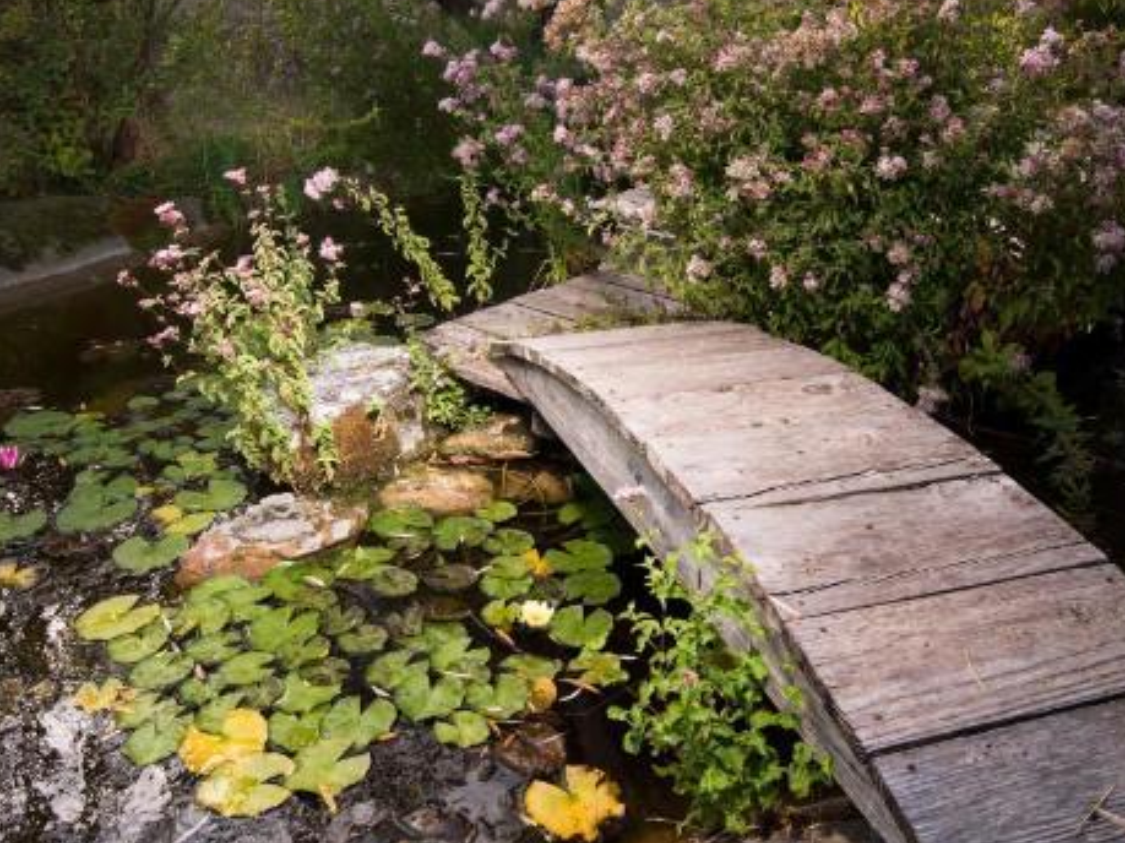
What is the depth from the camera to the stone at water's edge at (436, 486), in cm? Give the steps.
Edge pixels: (380, 490), (494, 498)
True size parallel to the image plane ≈ 37.6 cm
Size in pixels = √((494 - 380)² + (498 - 490)²) = 114 px
Focal length ≈ 1310 px
Distance from the camera = focal length × true size / size in pixels = 1310 × 37.6 / 114 = 432.1 cm
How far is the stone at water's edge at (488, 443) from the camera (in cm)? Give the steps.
Edge pixels: (436, 453), (538, 434)
True size parallel to the image plane ≈ 36.8 cm
Size in pixels = √((538 - 436)² + (453 - 434)²) = 104 px
Distance from the camera = focal length × true size / size in pixels = 1310 × 36.8 / 104 = 463.5 cm
